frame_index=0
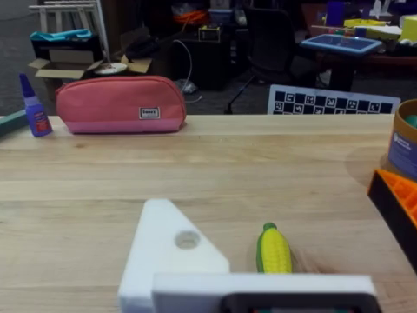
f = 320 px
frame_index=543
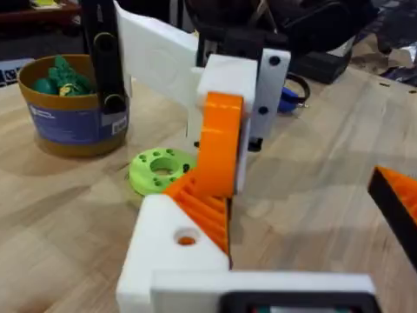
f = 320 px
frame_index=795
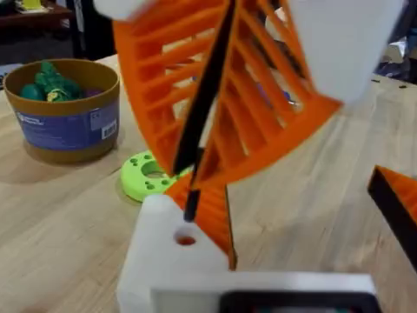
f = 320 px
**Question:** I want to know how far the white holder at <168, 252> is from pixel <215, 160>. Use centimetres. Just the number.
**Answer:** 4.0

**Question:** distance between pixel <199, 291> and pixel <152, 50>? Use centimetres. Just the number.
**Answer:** 9.1

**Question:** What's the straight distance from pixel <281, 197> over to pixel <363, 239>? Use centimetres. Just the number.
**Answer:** 11.1

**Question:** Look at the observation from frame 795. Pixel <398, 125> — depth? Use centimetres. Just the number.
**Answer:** 61.9

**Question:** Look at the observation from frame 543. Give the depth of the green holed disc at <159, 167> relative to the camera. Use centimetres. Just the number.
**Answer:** 43.1

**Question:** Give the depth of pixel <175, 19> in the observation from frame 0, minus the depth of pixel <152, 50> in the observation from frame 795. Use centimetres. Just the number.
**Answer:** 369.7

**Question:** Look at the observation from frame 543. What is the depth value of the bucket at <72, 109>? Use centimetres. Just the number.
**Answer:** 38.5

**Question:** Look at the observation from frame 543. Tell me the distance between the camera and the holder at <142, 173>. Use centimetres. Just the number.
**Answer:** 39.9

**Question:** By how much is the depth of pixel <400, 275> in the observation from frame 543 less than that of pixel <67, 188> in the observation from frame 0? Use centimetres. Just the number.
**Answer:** 14.0

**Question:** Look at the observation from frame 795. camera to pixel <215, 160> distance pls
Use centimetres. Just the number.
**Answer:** 12.7

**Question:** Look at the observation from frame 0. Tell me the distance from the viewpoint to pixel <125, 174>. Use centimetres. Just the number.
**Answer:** 50.4

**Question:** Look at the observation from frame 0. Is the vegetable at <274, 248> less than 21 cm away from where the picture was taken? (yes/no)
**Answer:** No.

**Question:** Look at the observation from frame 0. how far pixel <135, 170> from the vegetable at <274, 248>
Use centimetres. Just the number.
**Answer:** 27.3

